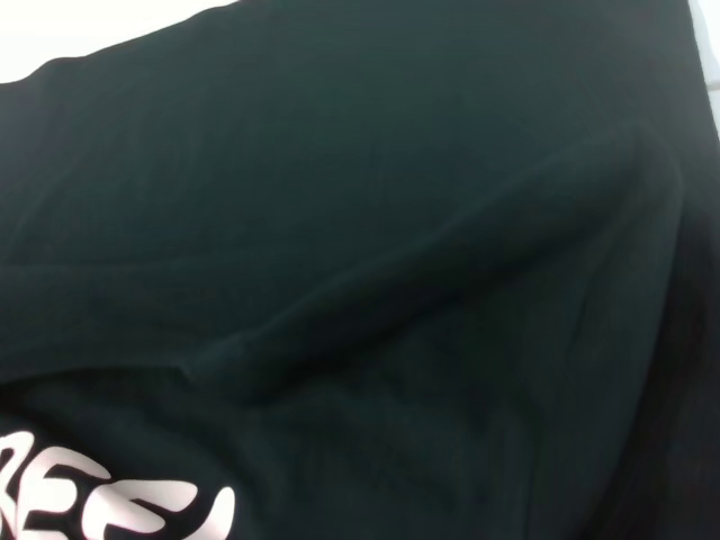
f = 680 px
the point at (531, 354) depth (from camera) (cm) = 25.1
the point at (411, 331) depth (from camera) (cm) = 27.4
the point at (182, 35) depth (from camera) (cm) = 50.7
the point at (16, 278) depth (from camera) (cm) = 40.4
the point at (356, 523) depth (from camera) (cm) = 24.0
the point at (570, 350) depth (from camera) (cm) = 24.6
